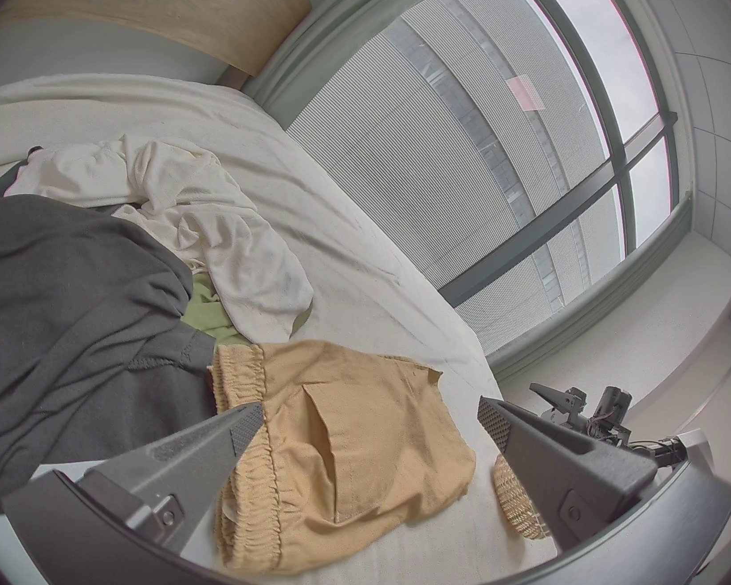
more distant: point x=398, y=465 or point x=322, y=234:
point x=322, y=234
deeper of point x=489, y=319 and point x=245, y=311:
point x=489, y=319
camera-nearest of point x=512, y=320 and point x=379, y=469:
point x=379, y=469
